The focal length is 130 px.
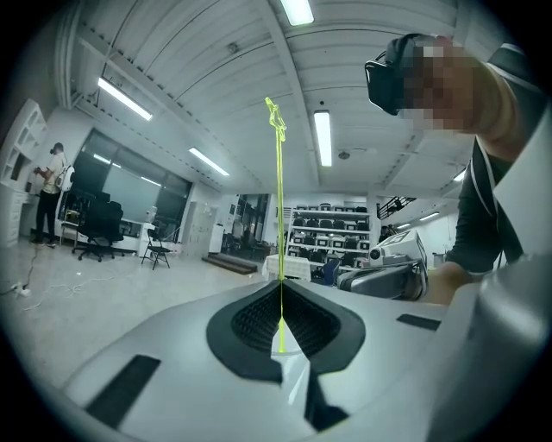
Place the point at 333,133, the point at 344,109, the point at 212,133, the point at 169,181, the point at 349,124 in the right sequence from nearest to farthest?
the point at 344,109 < the point at 349,124 < the point at 333,133 < the point at 212,133 < the point at 169,181

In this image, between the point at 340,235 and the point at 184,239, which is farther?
the point at 184,239

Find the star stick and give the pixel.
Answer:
[279,216]

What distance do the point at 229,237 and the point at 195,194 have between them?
197.9 centimetres

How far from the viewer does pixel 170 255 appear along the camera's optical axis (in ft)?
10.21

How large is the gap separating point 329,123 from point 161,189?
4.68 metres

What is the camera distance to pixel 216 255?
4322 mm

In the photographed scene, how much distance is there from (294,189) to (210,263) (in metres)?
3.58

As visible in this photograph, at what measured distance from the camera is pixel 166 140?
2.44m

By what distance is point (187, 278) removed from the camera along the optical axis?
2.15m

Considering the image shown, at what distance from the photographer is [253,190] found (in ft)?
14.94

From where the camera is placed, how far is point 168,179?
341.7 cm

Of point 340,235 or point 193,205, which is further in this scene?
point 193,205

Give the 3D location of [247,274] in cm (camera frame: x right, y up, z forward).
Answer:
(-83.6, -158.2, 342.8)

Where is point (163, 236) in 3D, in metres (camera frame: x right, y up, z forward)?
(-3.581, -0.585, 3.303)

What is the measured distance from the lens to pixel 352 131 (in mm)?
1836

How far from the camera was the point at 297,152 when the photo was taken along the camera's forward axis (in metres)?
2.66

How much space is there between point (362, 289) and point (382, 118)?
8.486 ft
